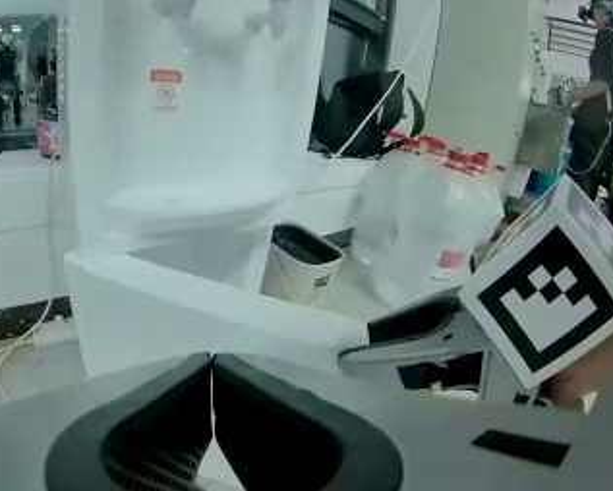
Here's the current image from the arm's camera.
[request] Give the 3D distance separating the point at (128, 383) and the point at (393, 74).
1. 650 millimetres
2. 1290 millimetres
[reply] 2
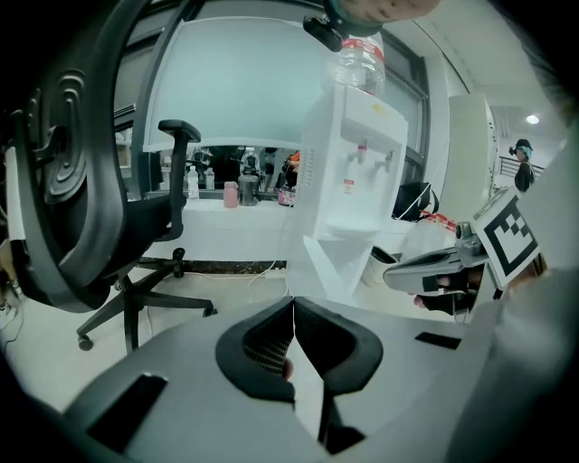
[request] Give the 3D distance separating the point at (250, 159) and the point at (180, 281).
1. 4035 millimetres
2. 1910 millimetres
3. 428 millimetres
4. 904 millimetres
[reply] 4
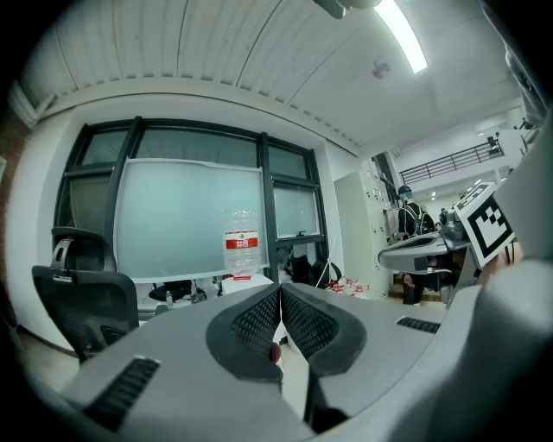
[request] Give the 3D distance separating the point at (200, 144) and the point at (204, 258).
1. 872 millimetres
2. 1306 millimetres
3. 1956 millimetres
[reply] 2
